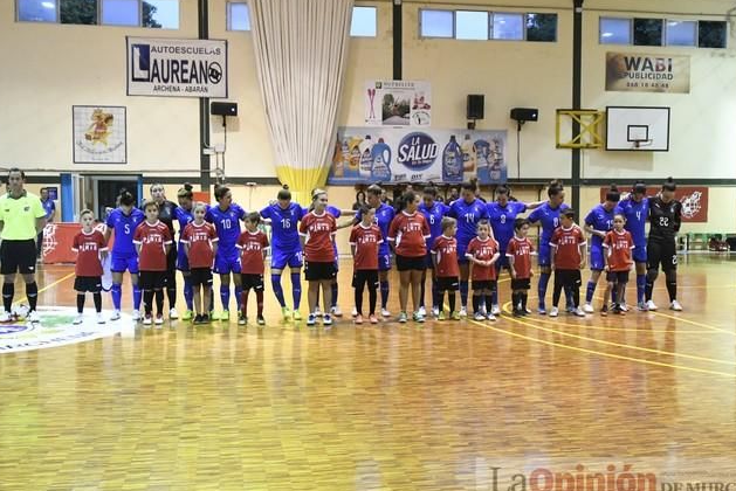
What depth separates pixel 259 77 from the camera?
19.0 metres

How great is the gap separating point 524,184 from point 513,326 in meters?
12.3

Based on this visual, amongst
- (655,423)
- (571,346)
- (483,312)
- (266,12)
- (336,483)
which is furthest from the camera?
(266,12)

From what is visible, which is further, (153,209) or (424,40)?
(424,40)

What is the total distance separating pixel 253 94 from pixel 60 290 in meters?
8.93

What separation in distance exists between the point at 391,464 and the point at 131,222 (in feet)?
19.2

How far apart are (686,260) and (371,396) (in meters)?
15.7

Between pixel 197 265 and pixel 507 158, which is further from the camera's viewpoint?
pixel 507 158

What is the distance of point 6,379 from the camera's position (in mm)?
5960

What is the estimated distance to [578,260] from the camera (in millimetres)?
9163

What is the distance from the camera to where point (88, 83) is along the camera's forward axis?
18.8 m

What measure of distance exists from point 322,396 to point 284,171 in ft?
46.8

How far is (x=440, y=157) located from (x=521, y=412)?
15.6 metres

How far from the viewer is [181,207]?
8867mm

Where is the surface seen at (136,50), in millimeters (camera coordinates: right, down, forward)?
(-6158, -5179, 18768)

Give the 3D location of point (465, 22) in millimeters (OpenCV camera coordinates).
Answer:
(2789, -6400, 20219)

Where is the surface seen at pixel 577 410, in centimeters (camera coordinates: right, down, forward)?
(149, 118, 501)

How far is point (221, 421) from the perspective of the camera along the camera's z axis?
15.6ft

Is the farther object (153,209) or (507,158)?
(507,158)

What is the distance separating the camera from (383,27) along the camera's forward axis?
19.7 metres

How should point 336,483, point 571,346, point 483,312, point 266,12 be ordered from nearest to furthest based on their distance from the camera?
1. point 336,483
2. point 571,346
3. point 483,312
4. point 266,12

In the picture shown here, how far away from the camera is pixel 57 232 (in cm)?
1725

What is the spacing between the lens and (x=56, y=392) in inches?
218
